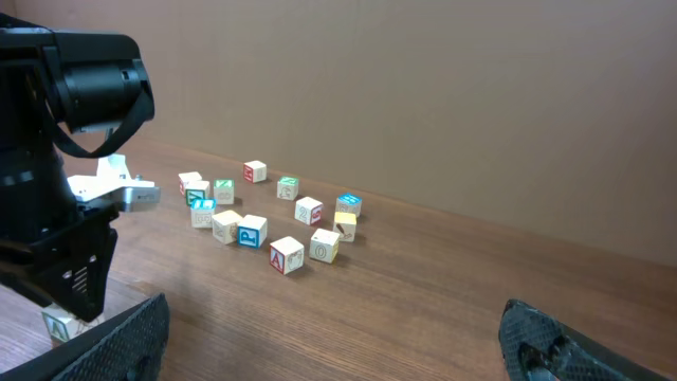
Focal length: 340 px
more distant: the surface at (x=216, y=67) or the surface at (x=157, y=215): the surface at (x=216, y=67)
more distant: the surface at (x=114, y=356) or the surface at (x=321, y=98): the surface at (x=321, y=98)
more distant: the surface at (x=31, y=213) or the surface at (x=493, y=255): the surface at (x=493, y=255)
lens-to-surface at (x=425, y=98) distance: 56 cm
